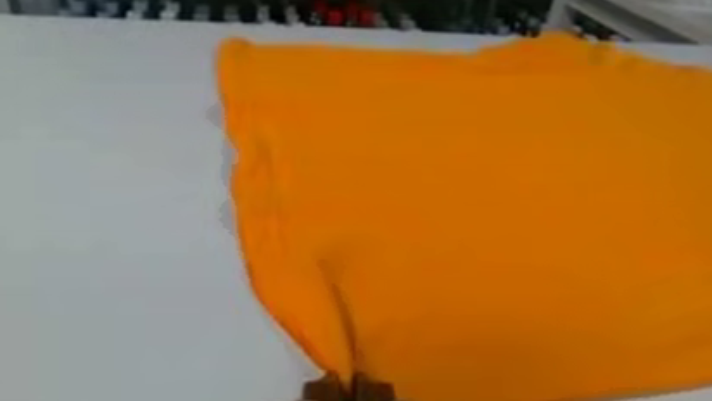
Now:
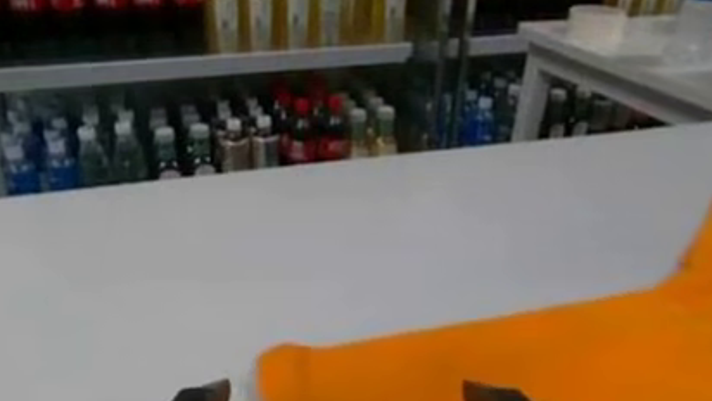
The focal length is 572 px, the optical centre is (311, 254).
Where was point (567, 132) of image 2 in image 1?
hidden
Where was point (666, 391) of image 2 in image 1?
[513, 180]
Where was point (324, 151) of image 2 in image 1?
hidden
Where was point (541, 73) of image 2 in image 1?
[567, 8]
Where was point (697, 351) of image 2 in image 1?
[553, 166]
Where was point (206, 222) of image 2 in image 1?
[206, 50]
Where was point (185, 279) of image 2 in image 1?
[179, 78]
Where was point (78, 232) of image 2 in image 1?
[105, 43]
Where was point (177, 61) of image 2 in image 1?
out of view
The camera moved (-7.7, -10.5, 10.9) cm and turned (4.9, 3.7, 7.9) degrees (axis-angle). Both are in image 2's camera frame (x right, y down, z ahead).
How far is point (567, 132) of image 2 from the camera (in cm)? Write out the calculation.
In image 1: hidden, so can't triangulate
Estimated depth ≈ 151.8 cm
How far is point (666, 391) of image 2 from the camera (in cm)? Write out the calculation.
In image 1: (513, 180)
Lens distortion: small
Without the rotation = (513, 180) rotated by (-4.9, -3.7, -7.9) degrees = (462, 206)
Disparity in x = 462 - 666 = -204 px
Pixels from centre = 462 - 311 = 151 px
Depth = (focal length · move right - pixels from centre · move ahead) / disparity = (572 · (-7.7) - 151 · 10.9) / (-204) = (-4404.4 - 1645.9) / (-204) = -6050.3 / (-204) = 29.7 cm
